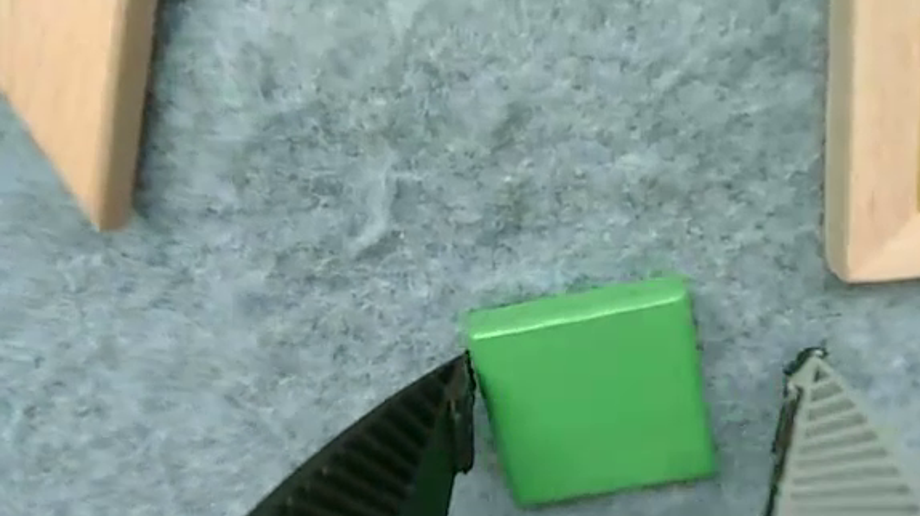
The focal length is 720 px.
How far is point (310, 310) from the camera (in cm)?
12.0
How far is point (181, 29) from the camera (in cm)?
10.4
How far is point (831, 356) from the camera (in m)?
0.12
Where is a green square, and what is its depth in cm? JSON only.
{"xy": [590, 391], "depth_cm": 11.5}
